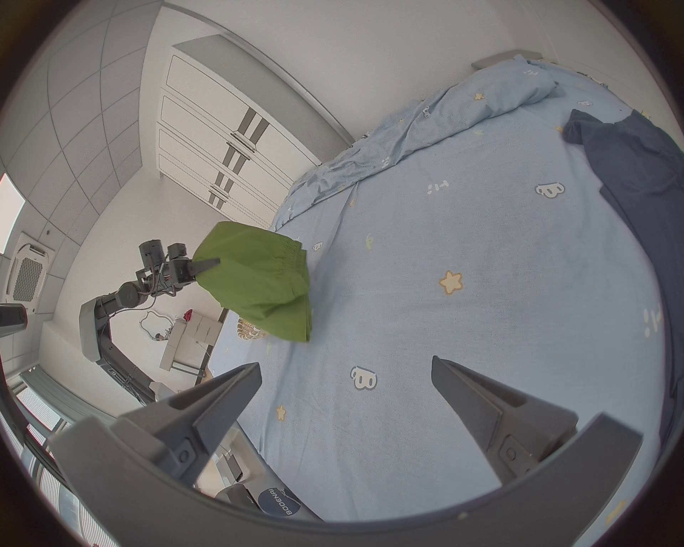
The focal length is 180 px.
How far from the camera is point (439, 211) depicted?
328 mm

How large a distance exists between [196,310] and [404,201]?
3457mm

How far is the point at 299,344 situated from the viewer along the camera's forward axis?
1.370 feet

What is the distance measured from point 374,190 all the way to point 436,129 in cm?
27.9

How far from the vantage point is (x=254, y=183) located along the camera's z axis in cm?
153.1

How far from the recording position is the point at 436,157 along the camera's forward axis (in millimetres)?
413

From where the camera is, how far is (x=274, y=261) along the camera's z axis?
1.276 ft

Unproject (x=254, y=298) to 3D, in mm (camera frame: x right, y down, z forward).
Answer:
(-172, 48, 344)

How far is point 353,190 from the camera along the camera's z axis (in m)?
0.642

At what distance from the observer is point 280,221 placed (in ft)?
3.628

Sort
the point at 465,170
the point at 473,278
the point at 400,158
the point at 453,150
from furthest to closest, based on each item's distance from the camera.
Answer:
the point at 400,158 > the point at 453,150 > the point at 465,170 > the point at 473,278

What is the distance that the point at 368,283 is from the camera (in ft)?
1.202

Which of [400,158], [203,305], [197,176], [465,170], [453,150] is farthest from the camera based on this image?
[203,305]

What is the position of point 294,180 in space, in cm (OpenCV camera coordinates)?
(-39.3, -78.5, 141.6)

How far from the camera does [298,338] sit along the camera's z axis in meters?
0.363

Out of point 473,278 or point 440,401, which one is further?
point 473,278

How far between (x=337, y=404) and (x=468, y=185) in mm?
476

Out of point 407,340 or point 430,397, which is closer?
point 430,397

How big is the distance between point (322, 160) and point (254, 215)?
118.2cm

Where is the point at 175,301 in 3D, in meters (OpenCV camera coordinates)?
(-2.668, 0.438, 2.347)

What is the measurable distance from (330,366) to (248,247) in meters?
0.302

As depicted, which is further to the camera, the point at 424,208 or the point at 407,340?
the point at 424,208

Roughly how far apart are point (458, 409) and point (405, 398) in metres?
0.186
